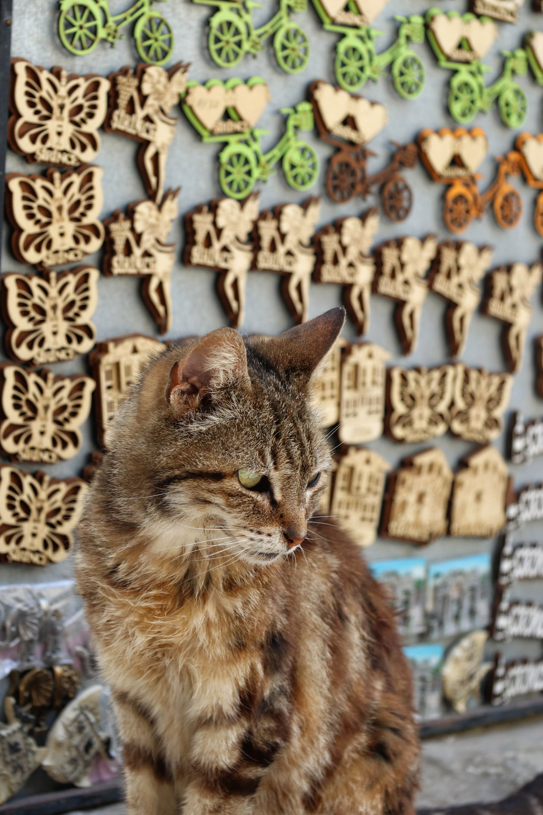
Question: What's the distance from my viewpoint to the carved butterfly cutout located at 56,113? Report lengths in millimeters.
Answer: Roughly 640 millimeters

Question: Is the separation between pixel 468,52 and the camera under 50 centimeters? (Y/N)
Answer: N

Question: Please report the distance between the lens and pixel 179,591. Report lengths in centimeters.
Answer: Roughly 54.7 centimeters

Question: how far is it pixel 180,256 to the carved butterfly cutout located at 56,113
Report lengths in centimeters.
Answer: Roughly 11.0 centimeters

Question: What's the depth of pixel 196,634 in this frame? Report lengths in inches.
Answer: Roughly 21.3 inches

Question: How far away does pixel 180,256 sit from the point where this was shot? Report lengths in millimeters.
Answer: Roughly 703 millimeters

